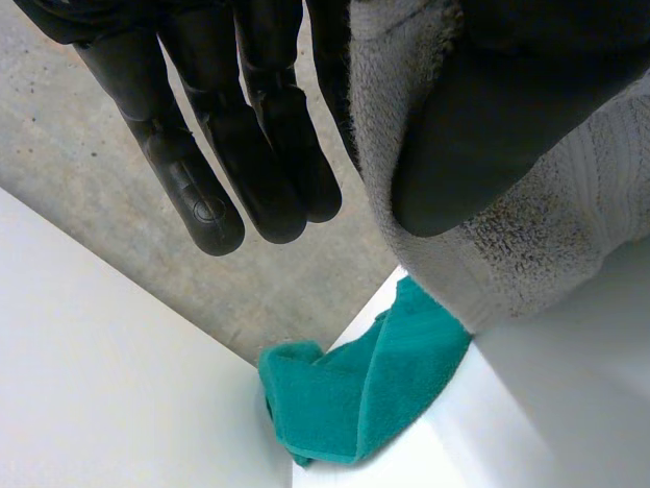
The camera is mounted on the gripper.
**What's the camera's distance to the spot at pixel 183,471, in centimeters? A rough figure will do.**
Its depth is about 40 cm.

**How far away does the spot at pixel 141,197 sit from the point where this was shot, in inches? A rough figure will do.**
About 24 in from the camera.

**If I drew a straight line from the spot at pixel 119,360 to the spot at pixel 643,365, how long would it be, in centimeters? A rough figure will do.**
~48 cm

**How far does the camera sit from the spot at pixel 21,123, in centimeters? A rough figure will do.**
Somewhere near 59 cm.

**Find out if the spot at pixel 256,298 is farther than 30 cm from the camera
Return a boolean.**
true

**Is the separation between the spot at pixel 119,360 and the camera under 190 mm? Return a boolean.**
false

